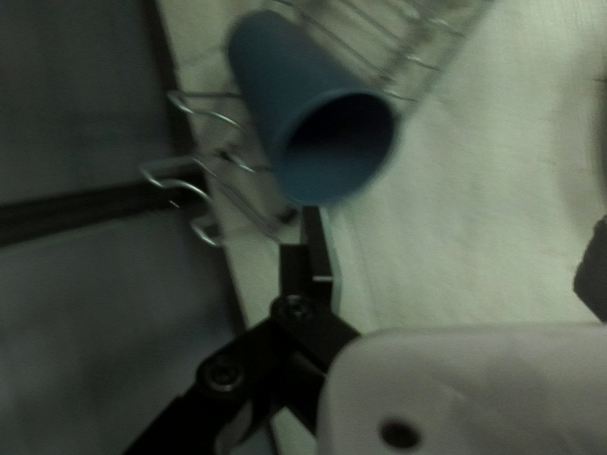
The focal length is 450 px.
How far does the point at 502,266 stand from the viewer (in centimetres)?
35.9

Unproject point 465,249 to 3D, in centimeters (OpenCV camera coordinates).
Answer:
(12.8, 1.7, 37.0)

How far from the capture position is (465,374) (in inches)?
2.93

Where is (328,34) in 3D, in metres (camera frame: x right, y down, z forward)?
(0.021, -0.162, 0.385)

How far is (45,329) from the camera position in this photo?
0.391 meters

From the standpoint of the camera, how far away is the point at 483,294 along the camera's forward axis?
370 millimetres

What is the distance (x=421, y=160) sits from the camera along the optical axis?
37.2 cm

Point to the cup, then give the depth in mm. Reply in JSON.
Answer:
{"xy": [269, 88], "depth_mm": 294}

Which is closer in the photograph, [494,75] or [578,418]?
[578,418]

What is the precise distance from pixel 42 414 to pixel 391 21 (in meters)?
0.433

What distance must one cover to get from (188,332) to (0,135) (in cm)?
27.1

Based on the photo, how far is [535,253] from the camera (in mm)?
345

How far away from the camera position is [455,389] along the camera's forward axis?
7.2cm

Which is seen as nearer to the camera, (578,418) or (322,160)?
(578,418)

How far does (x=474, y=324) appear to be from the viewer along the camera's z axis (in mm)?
379

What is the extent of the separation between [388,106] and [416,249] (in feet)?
0.471

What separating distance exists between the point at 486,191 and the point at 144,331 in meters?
0.349

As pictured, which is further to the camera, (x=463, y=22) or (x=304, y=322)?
(x=463, y=22)
